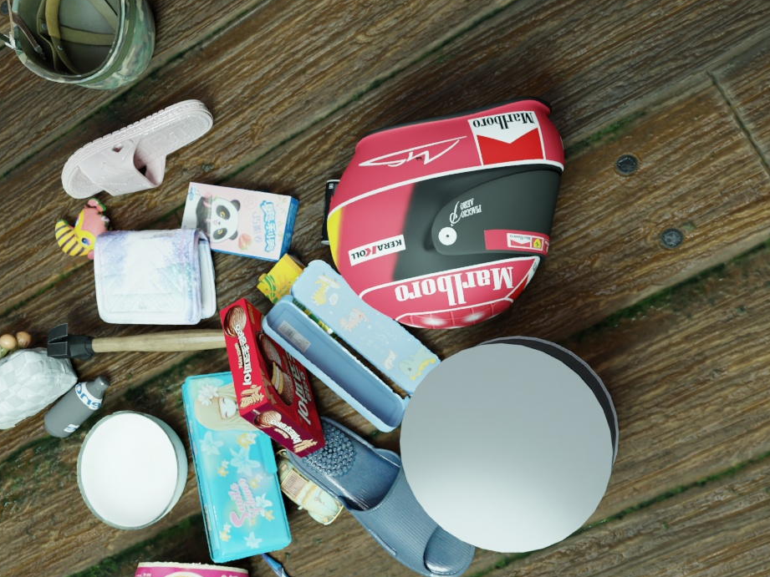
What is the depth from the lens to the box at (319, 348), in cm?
93.1
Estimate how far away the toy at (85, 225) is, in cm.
110.6
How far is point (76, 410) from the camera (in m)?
1.061
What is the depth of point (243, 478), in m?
0.933
